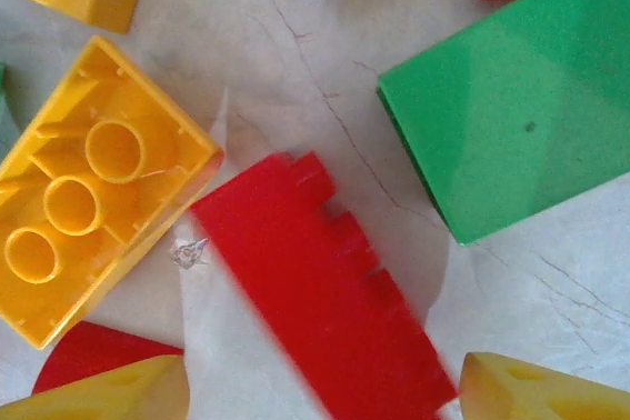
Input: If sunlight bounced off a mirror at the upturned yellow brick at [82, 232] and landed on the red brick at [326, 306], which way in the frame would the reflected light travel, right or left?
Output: Right
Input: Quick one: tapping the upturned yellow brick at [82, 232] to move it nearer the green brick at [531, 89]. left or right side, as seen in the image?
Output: Left
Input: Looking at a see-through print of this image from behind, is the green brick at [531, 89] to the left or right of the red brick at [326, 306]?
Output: Left
